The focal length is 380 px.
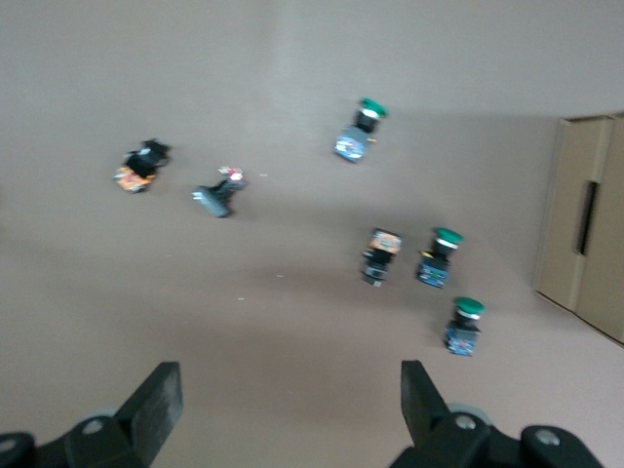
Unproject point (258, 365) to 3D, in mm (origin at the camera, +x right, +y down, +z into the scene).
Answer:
(-85, 198, 575)

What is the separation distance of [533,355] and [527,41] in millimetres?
445

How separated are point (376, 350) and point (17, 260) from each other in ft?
1.795

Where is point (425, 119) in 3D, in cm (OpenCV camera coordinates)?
(14.8, -15.5, 50.3)

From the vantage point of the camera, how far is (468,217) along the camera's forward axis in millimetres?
528

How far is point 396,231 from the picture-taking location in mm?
533

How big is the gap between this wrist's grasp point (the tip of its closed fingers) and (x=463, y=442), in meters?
0.084

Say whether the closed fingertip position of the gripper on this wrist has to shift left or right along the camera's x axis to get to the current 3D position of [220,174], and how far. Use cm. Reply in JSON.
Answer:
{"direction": "left", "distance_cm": 11.8}

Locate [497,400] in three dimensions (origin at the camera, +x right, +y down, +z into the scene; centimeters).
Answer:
(28.6, 25.7, 58.4)

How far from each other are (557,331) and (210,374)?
530mm

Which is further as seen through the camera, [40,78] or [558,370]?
[558,370]

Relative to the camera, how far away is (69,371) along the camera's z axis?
581 mm

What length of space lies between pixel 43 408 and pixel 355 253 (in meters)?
0.551

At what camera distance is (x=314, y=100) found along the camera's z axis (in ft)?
1.637

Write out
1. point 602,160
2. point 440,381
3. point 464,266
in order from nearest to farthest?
point 602,160
point 464,266
point 440,381

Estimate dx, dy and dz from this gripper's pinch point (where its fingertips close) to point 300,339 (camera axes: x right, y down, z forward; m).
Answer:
(-0.010, 0.097, 0.403)

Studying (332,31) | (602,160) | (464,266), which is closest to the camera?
(602,160)

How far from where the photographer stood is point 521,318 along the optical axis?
0.557m

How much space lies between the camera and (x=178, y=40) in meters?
0.486

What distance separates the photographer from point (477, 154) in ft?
1.676

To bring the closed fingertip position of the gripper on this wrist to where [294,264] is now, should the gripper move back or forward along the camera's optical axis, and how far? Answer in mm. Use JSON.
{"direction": "forward", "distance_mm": 379}

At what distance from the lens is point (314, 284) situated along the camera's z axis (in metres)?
0.549

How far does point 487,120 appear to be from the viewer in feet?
1.646

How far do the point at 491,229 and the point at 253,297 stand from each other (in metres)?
0.355

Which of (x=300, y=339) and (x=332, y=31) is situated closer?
(x=332, y=31)

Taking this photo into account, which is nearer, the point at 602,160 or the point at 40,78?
the point at 602,160

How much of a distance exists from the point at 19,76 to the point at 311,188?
415 millimetres
